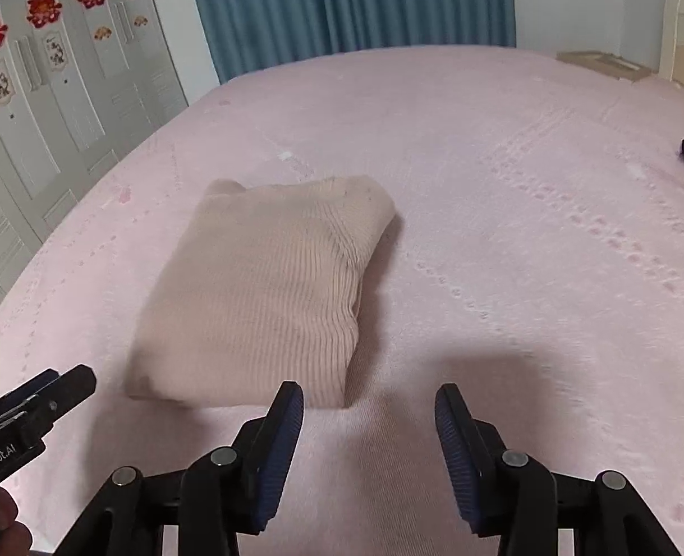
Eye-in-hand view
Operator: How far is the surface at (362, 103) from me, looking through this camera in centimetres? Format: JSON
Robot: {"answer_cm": 67.9}
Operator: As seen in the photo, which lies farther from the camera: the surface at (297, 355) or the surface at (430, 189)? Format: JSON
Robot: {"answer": "surface at (430, 189)"}
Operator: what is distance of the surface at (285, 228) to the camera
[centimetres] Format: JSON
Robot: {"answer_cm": 29.5}
